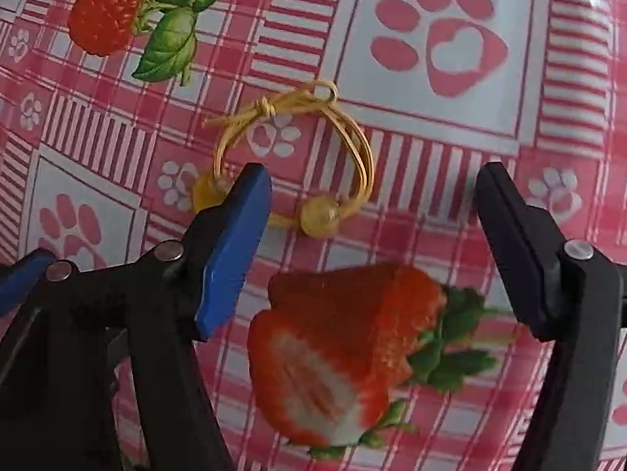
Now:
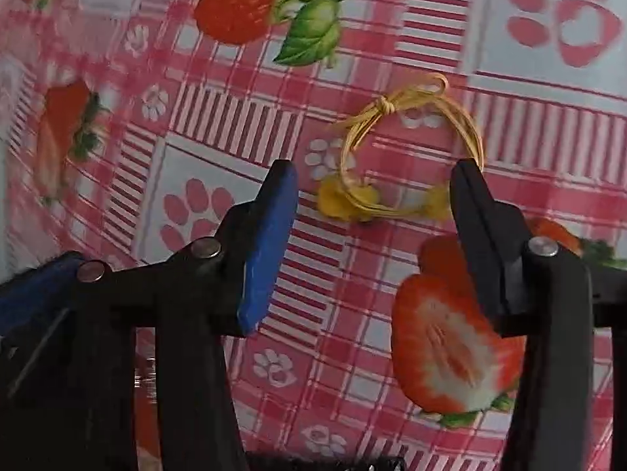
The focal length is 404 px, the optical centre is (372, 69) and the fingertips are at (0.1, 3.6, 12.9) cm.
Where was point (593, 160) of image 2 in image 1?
[461, 202]
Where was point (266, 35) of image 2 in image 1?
[127, 47]
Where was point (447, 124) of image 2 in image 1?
[298, 155]
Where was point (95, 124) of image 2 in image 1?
out of view
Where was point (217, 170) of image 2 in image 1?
[81, 186]
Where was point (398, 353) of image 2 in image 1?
[258, 386]
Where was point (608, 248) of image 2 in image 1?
[478, 297]
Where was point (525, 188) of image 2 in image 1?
[382, 230]
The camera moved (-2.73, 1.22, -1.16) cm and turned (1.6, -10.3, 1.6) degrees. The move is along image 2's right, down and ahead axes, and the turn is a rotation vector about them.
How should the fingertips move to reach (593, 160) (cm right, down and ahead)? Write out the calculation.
In image 1: (461, 202)
Lens distortion: too large to triangulate
Depth ~ 12.5 cm
Right of the camera ~ 7.8 cm
Down from the camera ~ 3.2 cm
Offset = (right, down, depth) - fingertips = (7.8, 3.2, 12.5) - (0.1, 3.6, 12.9) = (7.7, -0.4, -0.4) cm
Between the fingers? no
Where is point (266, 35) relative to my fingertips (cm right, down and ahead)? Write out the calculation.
In image 1: (127, 47)
Lens distortion: too large to triangulate
Depth ~ 17.3 cm
Right of the camera = (x - centre x) * depth / focal length = (266 - 372) * 17.3 / 404 = -4.5 cm
Down from the camera = (y - centre y) * depth / focal length = (35 - 69) * 17.3 / 404 = -1.5 cm
Offset = (right, down, depth) - fingertips = (-4.5, -1.5, 17.3) - (0.1, 3.6, 12.9) = (-4.6, -5.1, 4.4) cm
Between the fingers? no
